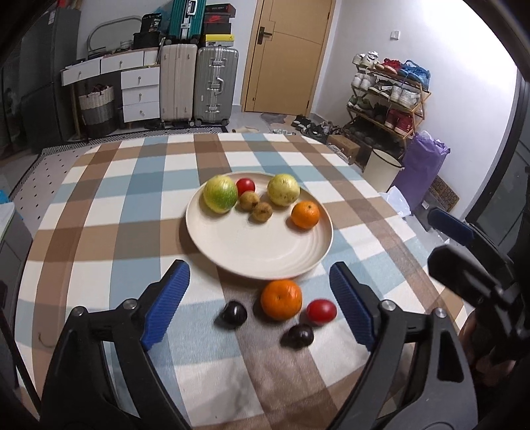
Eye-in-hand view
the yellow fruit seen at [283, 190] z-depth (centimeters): 29.0
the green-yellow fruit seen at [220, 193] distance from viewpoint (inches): 10.3
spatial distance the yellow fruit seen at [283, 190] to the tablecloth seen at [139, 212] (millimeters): 215
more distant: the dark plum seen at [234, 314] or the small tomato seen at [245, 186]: small tomato
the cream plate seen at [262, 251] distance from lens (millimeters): 249
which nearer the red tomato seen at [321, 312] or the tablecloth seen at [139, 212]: red tomato
